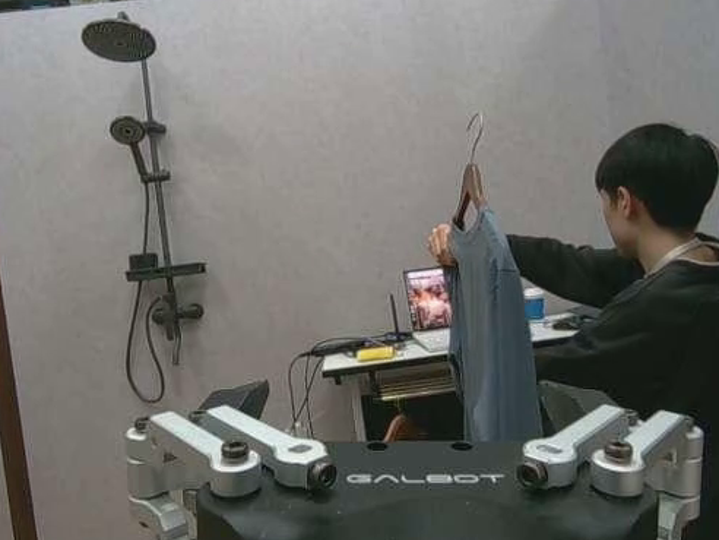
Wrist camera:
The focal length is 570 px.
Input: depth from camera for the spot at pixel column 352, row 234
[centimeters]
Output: about 225.8 cm
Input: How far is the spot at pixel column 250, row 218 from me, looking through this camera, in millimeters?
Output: about 2248 mm
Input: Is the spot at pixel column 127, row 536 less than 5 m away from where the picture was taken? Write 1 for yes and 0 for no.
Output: 1
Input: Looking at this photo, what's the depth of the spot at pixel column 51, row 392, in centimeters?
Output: about 223.4 cm
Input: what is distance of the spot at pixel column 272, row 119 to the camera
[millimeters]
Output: about 2246 mm
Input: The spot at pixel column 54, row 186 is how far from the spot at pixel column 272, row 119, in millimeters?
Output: about 879 mm
